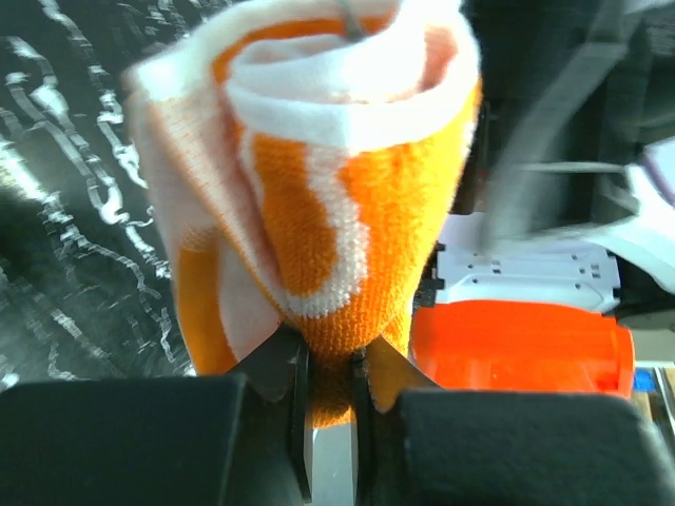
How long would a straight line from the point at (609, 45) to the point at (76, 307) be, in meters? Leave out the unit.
0.303
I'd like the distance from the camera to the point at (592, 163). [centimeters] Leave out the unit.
15.2
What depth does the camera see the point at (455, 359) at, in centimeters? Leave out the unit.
80.6
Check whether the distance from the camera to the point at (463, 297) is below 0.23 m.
no
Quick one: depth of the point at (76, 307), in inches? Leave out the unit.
10.3
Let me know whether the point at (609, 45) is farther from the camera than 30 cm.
no
